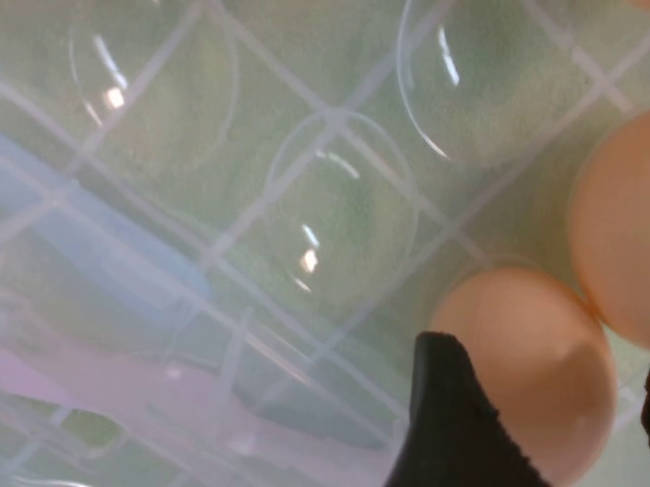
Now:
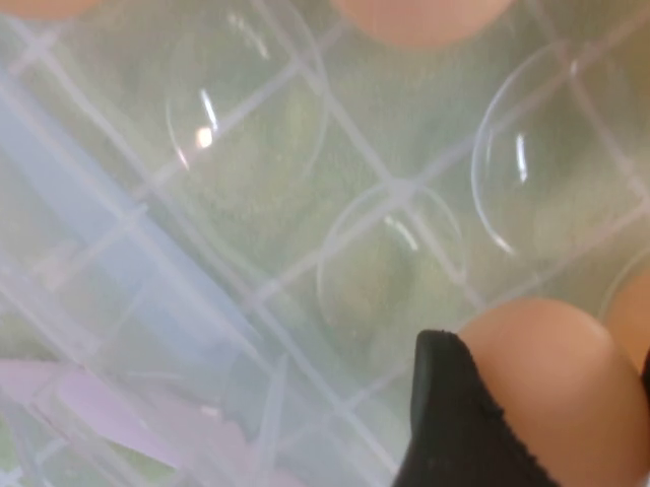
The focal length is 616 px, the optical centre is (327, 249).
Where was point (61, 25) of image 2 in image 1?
out of view
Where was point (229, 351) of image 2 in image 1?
[200, 311]
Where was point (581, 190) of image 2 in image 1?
[523, 80]
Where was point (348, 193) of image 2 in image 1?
[282, 128]
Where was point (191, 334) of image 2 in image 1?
[159, 300]
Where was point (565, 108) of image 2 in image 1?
out of view
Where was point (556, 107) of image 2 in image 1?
out of view
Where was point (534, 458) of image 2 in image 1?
on the gripper
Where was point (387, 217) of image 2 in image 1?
[327, 147]
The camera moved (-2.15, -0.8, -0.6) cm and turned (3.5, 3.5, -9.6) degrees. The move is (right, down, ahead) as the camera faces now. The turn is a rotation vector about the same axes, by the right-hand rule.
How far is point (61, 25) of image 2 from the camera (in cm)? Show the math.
Same point in image 1: out of view, so can't triangulate
Estimated depth ≈ 15.0 cm
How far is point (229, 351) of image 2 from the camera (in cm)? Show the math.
Same point in image 1: (200, 311)
Lens distortion: small
Without the rotation = (200, 311) rotated by (-3.5, -3.5, 9.6) degrees = (147, 325)
Shift in x = 147 - 229 = -82 px
Pixels from centre = 147 - 327 = -180 px
Depth = (focal length × move right - pixels from centre × move ahead) / shift = (616 × (-2.15) - (-180) × (-0.6)) / (-82) = (-1324.4 - 108) / (-82) = -1432.4 / (-82) = 17.5 cm
